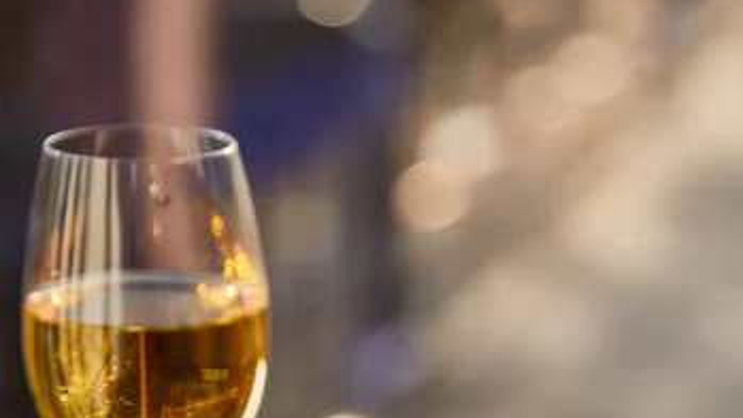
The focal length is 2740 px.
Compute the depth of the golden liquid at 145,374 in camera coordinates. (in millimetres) Around 829 mm
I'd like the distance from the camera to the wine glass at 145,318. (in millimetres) Around 832 mm
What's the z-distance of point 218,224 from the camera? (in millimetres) Around 848 mm
